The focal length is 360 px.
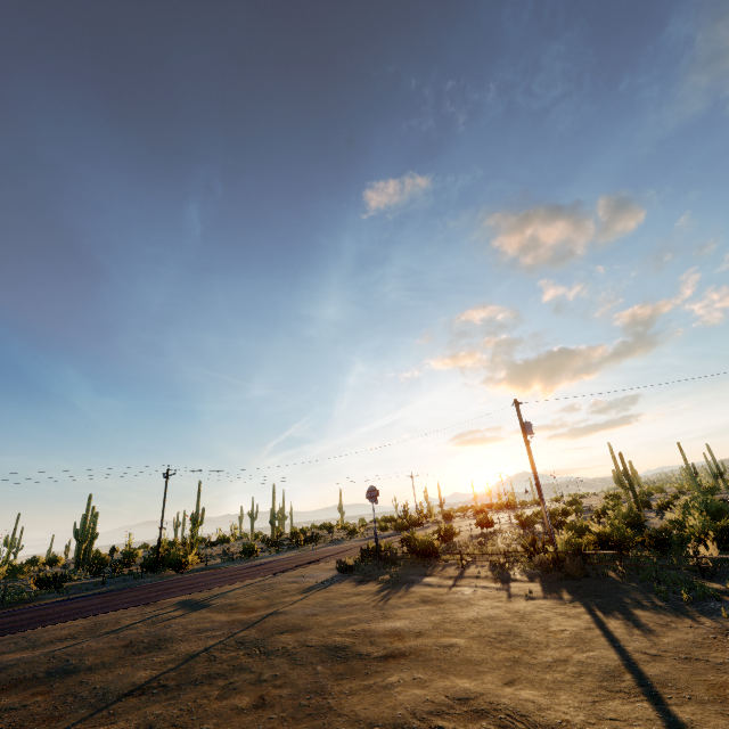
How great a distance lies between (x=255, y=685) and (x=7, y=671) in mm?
7946

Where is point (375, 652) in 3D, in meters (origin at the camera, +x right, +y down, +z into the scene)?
(0.27, 7.26, 9.20)

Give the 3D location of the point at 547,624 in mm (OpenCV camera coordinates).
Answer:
(5055, 7196, 10078)

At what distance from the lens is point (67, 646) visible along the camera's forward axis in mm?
11859

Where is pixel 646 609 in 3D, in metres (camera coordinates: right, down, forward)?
(8.18, 7.12, 10.58)

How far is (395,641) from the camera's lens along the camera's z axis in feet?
31.9

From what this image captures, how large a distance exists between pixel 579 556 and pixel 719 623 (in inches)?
275

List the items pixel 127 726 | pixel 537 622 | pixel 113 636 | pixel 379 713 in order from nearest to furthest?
pixel 379 713
pixel 127 726
pixel 537 622
pixel 113 636

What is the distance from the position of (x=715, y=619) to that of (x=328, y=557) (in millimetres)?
23755

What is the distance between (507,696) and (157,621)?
1341 cm

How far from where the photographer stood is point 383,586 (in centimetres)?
1675

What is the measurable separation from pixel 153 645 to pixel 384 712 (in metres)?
8.87

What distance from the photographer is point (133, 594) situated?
66.5ft

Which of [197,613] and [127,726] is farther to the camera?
[197,613]

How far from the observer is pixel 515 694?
6.70 meters

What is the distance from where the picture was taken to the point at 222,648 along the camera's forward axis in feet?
34.6

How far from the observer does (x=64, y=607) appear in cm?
1823

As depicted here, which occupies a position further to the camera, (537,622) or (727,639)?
(537,622)

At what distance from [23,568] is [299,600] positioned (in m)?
38.2

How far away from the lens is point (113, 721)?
725cm

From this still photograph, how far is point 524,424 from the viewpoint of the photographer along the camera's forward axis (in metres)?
20.1

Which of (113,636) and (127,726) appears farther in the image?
(113,636)

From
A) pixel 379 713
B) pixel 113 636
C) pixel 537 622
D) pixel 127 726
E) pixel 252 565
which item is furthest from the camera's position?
pixel 252 565
